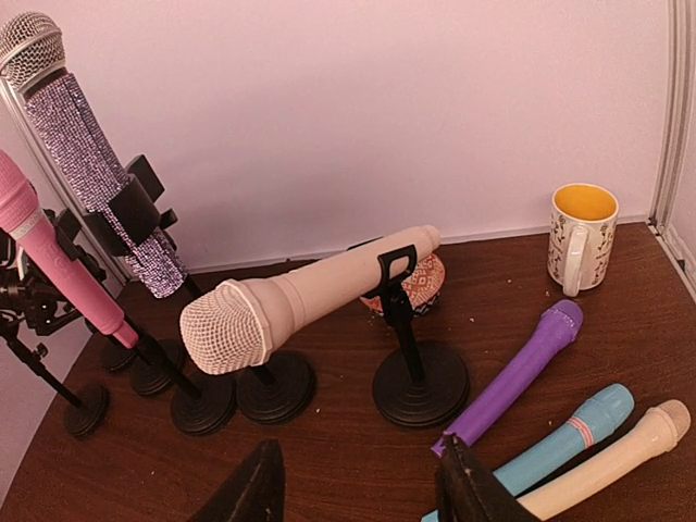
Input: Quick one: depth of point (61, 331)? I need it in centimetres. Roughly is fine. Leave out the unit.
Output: 62
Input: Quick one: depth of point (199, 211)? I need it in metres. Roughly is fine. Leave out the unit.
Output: 0.67
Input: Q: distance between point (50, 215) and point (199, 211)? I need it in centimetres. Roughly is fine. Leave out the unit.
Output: 33
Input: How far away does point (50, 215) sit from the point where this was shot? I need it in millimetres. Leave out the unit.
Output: 359
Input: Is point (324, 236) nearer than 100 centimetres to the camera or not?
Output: yes
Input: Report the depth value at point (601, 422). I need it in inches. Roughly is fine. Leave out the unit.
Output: 11
